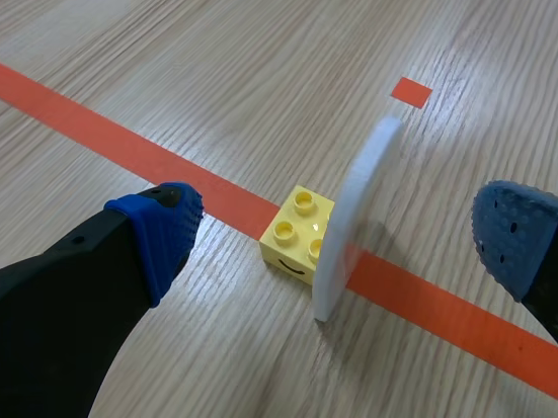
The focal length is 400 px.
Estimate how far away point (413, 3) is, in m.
0.279
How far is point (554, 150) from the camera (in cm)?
21.2
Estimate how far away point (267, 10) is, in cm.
27.0
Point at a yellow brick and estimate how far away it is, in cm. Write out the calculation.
Pixel: (298, 233)
Edge pixels: (281, 270), (317, 195)
Span in the image = √((317 - 281)² + (270 - 195)²) = 83 px
Physical span ≈ 3.5 cm
Depth = focal length · physical span / span in the image = 400 · 3.5 / 83 = 16.9 cm
